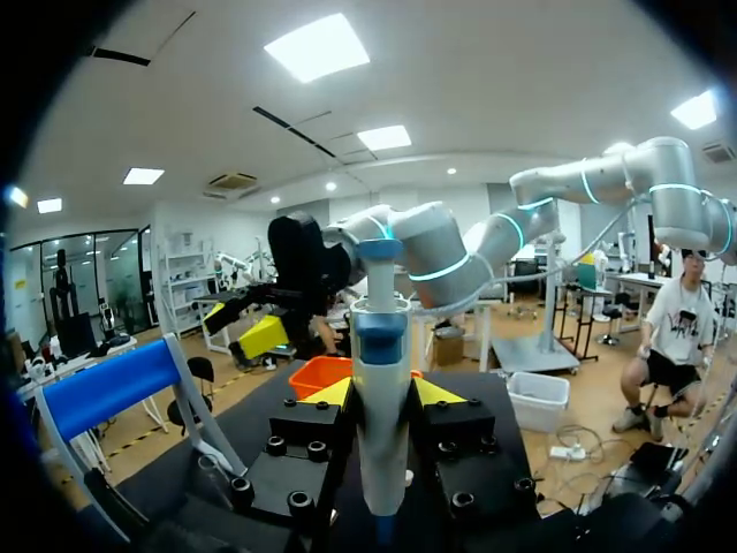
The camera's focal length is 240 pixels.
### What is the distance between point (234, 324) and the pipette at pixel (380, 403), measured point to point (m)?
approximately 4.87 meters

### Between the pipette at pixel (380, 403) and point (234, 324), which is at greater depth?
point (234, 324)

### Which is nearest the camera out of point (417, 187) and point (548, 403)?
point (548, 403)

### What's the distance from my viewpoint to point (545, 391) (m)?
approximately 1.28 meters

